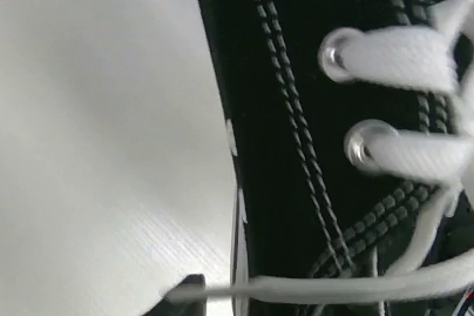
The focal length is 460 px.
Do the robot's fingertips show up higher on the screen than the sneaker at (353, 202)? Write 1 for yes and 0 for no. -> 0
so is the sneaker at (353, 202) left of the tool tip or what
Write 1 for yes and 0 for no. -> 0
